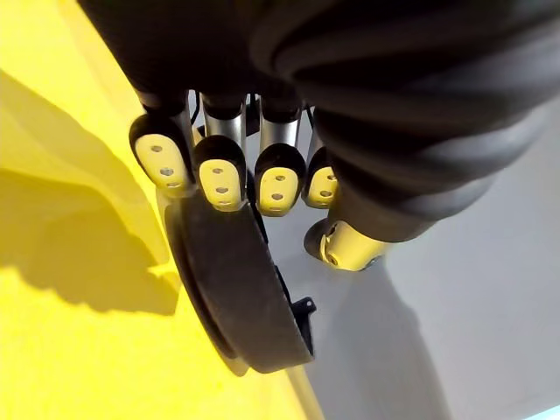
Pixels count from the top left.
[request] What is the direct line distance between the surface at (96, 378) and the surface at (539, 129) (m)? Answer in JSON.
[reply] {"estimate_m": 0.116}
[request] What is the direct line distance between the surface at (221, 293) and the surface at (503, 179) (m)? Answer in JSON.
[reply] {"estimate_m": 0.943}
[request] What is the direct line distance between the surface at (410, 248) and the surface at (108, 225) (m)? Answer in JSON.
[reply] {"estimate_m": 0.773}
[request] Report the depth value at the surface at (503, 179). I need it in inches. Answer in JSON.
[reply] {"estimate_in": 30.0}
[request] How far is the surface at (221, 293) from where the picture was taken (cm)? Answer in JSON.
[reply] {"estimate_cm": 12.2}
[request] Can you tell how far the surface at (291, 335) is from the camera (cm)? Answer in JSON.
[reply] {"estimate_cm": 13.0}
